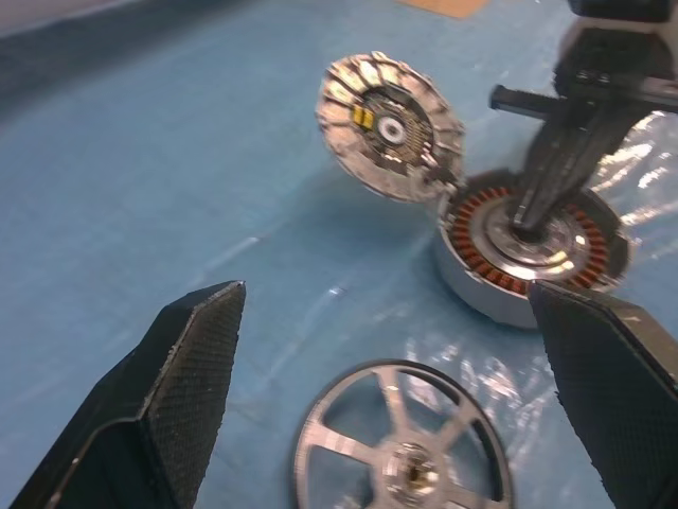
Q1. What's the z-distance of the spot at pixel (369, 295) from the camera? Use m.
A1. around 0.225 m

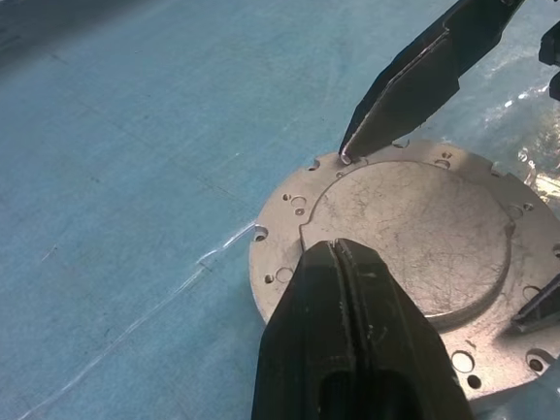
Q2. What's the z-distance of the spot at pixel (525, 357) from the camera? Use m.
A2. around 0.089 m

